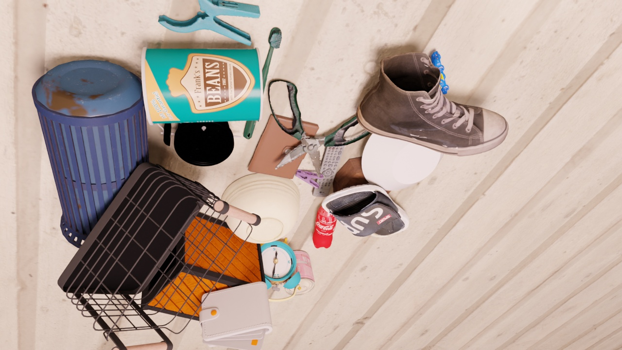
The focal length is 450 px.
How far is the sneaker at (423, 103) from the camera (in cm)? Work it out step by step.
Edge pixels: (367, 92), (508, 132)
Real span across the line of sight: about 21.8 cm
Span in pixels = sqrt((508 - 367)^2 + (132 - 92)^2) = 147 px
Depth = focal length * real span / span in pixels = 450 * 21.8 / 147 = 66.7 cm
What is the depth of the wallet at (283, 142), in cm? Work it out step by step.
Edge pixels: (291, 118), (267, 174)
Real span across the line of sight: about 10.4 cm
Span in pixels = sqrt((291 - 267)^2 + (174 - 118)^2) = 61 px
Depth = focal length * real span / span in pixels = 450 * 10.4 / 61 = 76.7 cm
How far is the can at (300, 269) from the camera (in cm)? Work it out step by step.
Edge pixels: (305, 251), (296, 295)
Real span across the line of sight: about 9.7 cm
Span in pixels = sqrt((305 - 296)^2 + (295 - 251)^2) = 45 px
Depth = focal length * real span / span in pixels = 450 * 9.7 / 45 = 97.0 cm
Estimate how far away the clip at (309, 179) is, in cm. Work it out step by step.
Edge pixels: (295, 175), (319, 185)
Real span across the line of sight: about 4.7 cm
Span in pixels = sqrt((319 - 295)^2 + (185 - 175)^2) = 26 px
Depth = focal length * real span / span in pixels = 450 * 4.7 / 26 = 81.3 cm
